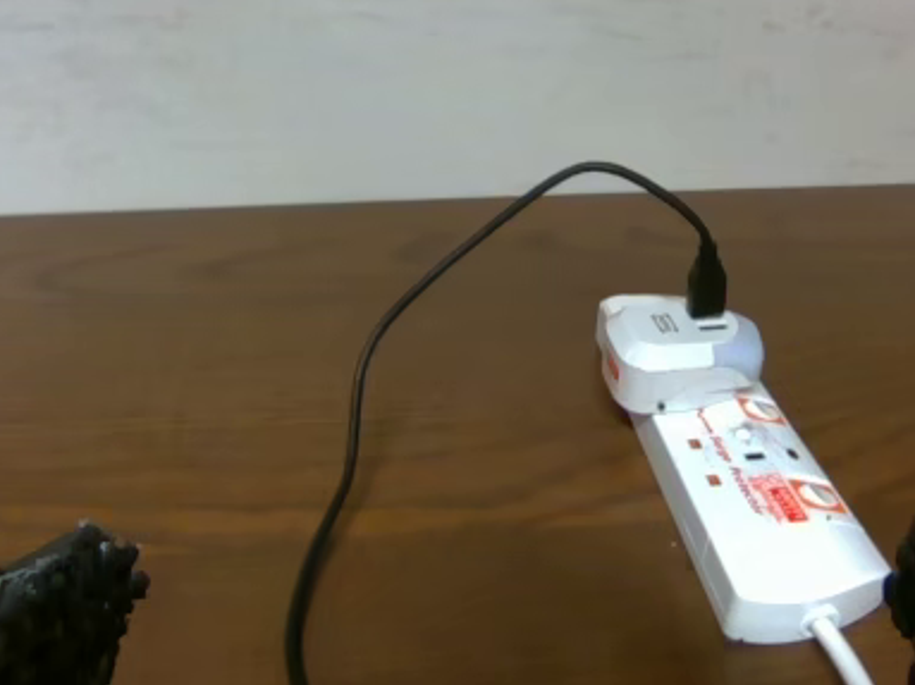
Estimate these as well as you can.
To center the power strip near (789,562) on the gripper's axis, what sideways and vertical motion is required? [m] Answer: right 0.108; down 0.128
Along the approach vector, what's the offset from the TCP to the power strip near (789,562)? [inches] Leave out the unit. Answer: 5.7
